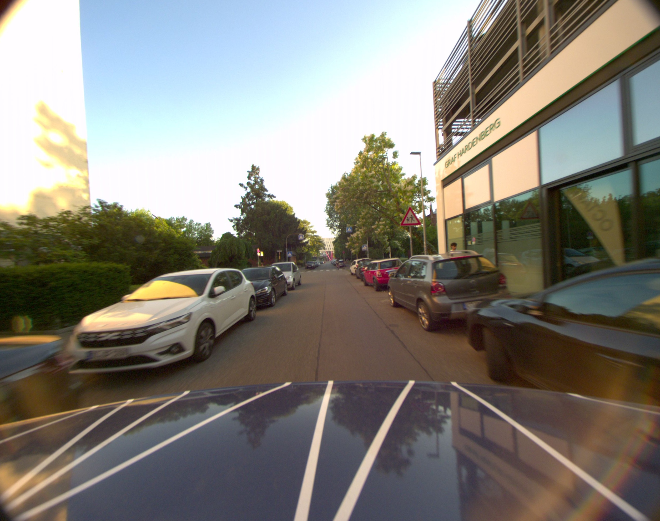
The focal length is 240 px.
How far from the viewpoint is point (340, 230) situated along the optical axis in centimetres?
4935

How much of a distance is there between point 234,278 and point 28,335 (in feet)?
16.0

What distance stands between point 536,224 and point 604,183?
471cm

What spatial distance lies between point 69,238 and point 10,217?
6552 millimetres

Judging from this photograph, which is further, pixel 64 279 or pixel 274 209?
pixel 274 209

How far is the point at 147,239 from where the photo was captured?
415 inches

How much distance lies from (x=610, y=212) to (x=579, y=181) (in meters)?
0.88

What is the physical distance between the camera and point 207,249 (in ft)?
175

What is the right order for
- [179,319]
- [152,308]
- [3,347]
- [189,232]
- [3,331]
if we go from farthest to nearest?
[189,232] > [3,331] > [3,347] > [152,308] > [179,319]

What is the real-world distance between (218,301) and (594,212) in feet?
26.3

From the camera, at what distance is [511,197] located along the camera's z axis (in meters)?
7.02

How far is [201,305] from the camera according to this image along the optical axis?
4513mm

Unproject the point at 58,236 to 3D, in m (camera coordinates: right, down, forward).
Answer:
(-8.84, -0.79, 7.84)

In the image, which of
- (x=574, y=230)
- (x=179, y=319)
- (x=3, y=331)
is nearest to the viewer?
(x=179, y=319)

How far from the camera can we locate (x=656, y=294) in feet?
4.99

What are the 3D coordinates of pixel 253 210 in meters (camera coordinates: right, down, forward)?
(-14.87, -9.60, 46.53)

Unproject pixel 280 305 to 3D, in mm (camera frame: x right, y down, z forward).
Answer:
(-1949, 1758, 9351)

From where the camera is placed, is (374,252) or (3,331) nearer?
(3,331)

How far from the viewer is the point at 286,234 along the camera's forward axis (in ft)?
138

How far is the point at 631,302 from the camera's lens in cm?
163

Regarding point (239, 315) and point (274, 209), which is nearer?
point (239, 315)

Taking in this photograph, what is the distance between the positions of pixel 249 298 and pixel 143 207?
84.7 meters

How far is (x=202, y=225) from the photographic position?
2879 inches
